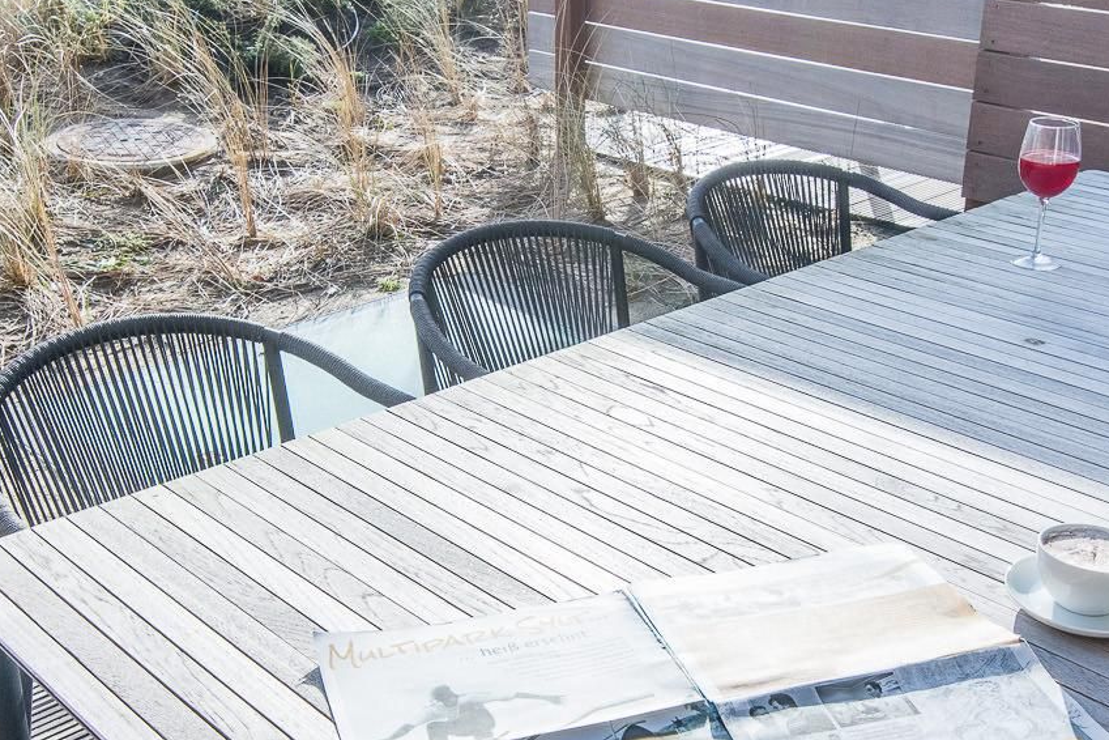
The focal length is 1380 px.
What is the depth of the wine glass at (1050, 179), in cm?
201.4
